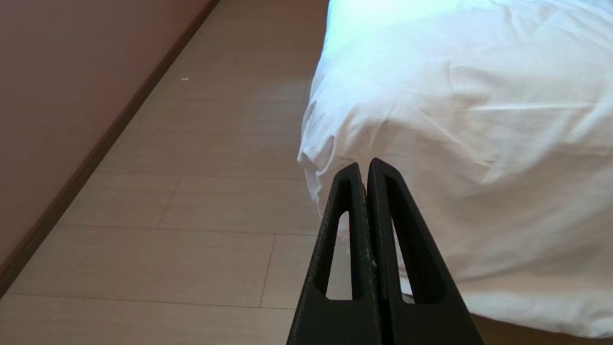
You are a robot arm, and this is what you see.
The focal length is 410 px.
> Is the point at (261, 147) or the point at (545, 256) the nearer one? Tell me briefly.
The point at (545, 256).
> How far back from the lens is the point at (82, 144)? Tell me briefly.
I'd estimate 117.6 centimetres.
> What's the range from the camera to the point at (226, 57)? Tell me briefly.
167.8 centimetres from the camera.
> how far away is the point at (239, 227) from the camera in this shot
Tell me briefly.
Looks like 100.0 centimetres.
> i need the depth for the point at (217, 193)
Tell me briefly.
That's 109.2 centimetres.
> Is the point at (36, 236) out past 160 centimetres from the camera? Answer yes or no.
no
> Give me the direct distance from the point at (239, 227) to the point at (226, 57). Tell me briefly.
Approximately 91.4 centimetres.
> Now find how far the point at (261, 147) is from the point at (217, 193). Tell me briefly.
About 21.2 centimetres.
